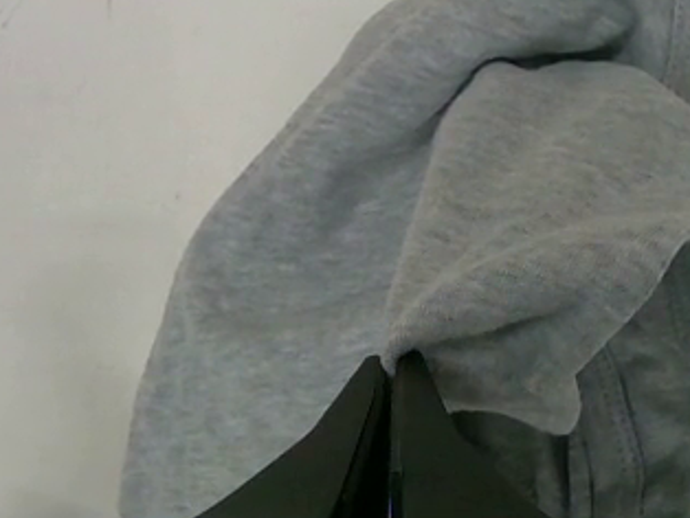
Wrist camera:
- Pixel 282,38: more than 0.2 m from the lens or not? Return a boolean.
- True
- Tell me the distance between the camera and pixel 440,53. Measure in metres.
- 0.203 m.
- What's nearer the camera in this picture, pixel 660,36 or pixel 179,104?
- Pixel 660,36.
- What distance is pixel 379,71 from the camera at? Measure in metres.
- 0.208 m.
- Of pixel 390,176 and pixel 67,308, is the latter farther from the camera? Return a boolean.
- True
- What's the as-the-crow-flies distance from pixel 440,53 to pixel 379,71? Measure in metres.
- 0.015 m.
- how far between pixel 282,38 and pixel 67,308
Measure in metres.
- 0.199 m.
